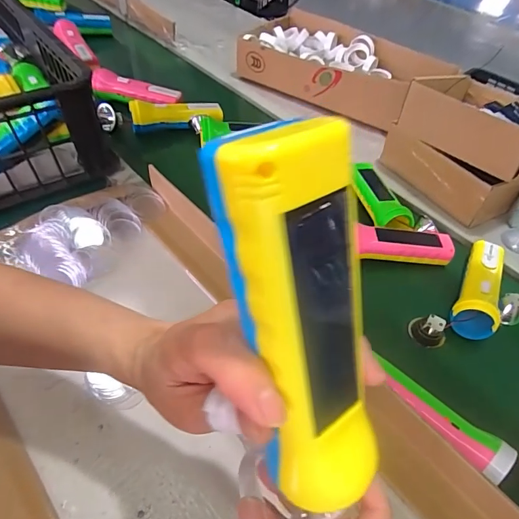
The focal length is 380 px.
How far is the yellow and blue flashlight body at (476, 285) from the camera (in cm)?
49.3
